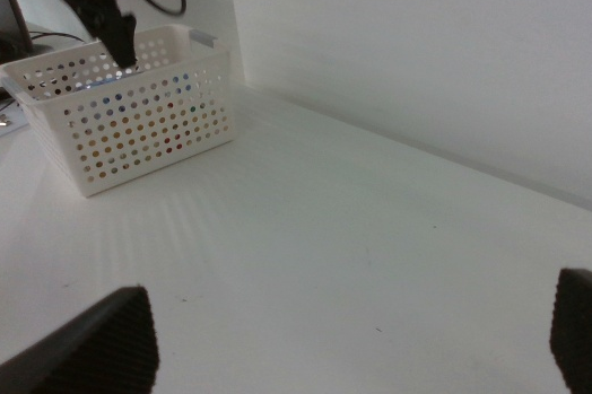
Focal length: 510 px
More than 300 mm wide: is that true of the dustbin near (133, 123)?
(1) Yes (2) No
(2) No
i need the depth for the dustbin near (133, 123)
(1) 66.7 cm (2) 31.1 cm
(1) 66.7 cm
